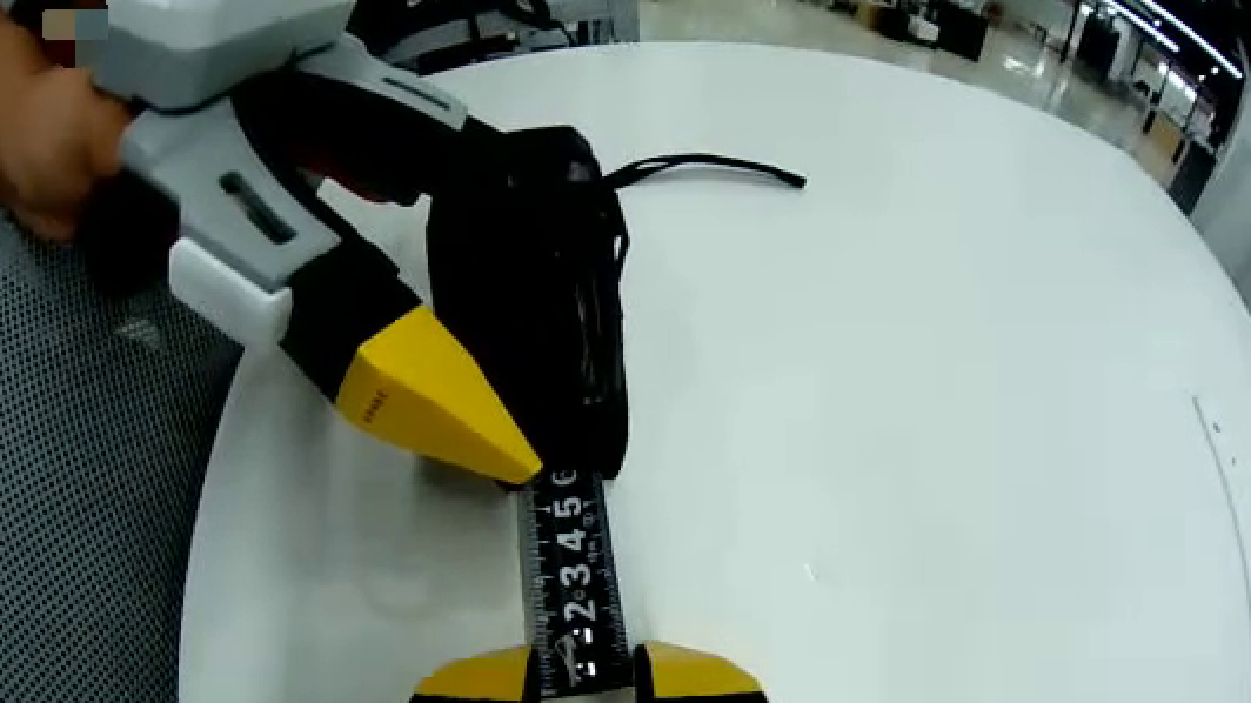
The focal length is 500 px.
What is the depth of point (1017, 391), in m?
0.161
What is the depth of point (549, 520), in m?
0.137
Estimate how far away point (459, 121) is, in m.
0.148
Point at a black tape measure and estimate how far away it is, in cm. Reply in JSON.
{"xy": [570, 584], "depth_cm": 12.5}
